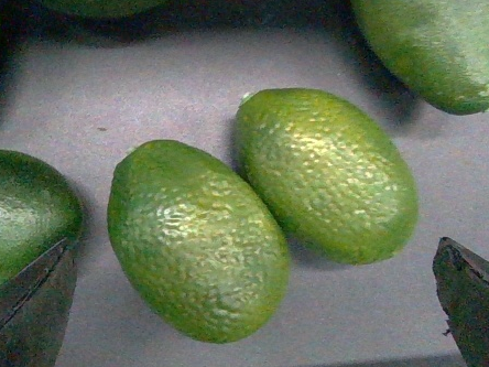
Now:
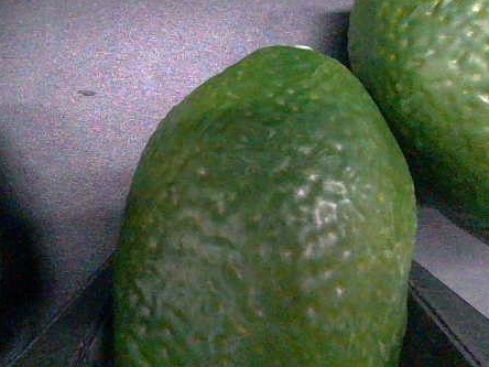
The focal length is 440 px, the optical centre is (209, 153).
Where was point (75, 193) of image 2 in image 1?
[92, 185]
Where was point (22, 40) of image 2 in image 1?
[68, 98]
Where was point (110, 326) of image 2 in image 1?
on the gripper
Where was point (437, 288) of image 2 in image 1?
on the gripper
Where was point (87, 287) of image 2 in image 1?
on the gripper
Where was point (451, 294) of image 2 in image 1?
on the gripper
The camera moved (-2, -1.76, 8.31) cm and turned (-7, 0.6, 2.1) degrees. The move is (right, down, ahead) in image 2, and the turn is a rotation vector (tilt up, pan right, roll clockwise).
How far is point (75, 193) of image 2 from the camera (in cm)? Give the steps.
In image 1: (92, 185)
Lens distortion: small
Corrected for the turn = (92, 185) rotated by (7, -0.6, -2.1) degrees = (88, 136)
Parallax in y = 136 - 193 = -57 px
Pixels from centre = 136 - 153 = -17 px
Depth = (focal length × move down - pixels from centre × move ahead) / parallax = (440 × (-1.76) - (-17) × 8.31) / (-57) = (-774.4 - (-141.27)) / (-57) = -633.13 / (-57) = 11.1 cm
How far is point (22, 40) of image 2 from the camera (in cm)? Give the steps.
In image 1: (68, 98)
Lens distortion: small
Corrected for the turn = (68, 98) rotated by (7, -0.6, -2.1) degrees = (57, 47)
Parallax in x = 57 - 22 = 35 px
Pixels from centre = 57 - 209 = -152 px
Depth = (focal length × move right - pixels from centre × move ahead) / parallax = (440 × (-2) - (-152) × 8.31) / 35 = (-880 - (-1263.12)) / 35 = 383.12 / 35 = 10.9 cm
